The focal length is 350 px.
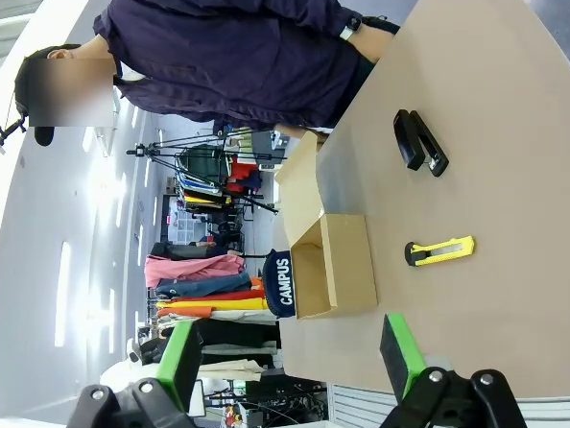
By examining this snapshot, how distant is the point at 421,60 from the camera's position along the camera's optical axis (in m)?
0.490

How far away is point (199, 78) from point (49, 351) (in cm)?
320.1

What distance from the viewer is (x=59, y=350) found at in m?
2.848

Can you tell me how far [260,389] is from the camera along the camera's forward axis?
2.682m

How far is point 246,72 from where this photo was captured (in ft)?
2.384

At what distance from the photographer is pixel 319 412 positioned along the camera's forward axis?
3116 millimetres

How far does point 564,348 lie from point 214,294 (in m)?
2.115

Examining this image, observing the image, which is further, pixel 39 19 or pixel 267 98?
pixel 39 19

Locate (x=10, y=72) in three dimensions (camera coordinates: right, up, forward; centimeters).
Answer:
(-210.3, 110.5, 190.3)

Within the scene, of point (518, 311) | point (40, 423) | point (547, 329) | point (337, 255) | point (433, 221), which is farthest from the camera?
point (40, 423)

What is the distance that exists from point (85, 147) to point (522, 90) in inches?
183.37

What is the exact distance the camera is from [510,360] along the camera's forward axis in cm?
31.2

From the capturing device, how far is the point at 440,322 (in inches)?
17.35

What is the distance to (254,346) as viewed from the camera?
216.7 cm

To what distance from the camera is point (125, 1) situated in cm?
58.1

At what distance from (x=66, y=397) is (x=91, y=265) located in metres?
1.941

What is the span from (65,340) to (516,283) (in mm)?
3977

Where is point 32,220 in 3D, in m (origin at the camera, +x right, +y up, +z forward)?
(-2.221, -0.039, 2.491)

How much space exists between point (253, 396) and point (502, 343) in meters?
2.803

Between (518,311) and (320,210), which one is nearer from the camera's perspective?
(518,311)

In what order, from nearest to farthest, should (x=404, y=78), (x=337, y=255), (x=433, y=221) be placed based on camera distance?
(x=433, y=221) < (x=404, y=78) < (x=337, y=255)

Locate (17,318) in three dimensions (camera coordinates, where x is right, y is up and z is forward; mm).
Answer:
(-2119, -807, 2084)

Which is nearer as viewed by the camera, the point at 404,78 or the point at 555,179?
the point at 555,179
